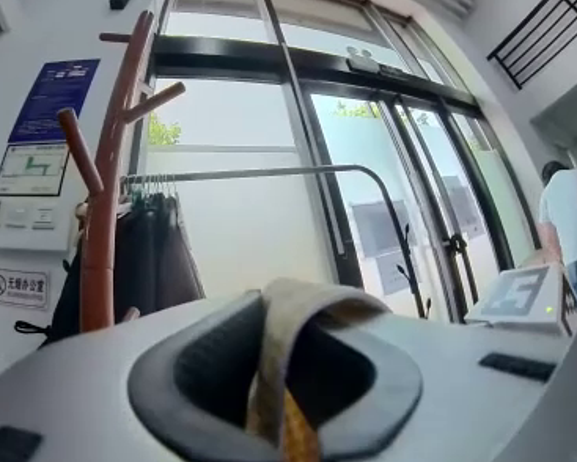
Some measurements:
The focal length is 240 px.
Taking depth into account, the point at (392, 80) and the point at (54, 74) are 2.34 metres apart.
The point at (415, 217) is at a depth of 1.48 metres.
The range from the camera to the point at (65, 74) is 0.61 metres.
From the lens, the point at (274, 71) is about 1.40 metres away.
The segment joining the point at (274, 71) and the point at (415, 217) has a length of 1.38 metres.
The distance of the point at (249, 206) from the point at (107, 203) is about 0.94 metres.
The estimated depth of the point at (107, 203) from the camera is 0.21 metres.
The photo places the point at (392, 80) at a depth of 1.71 metres.
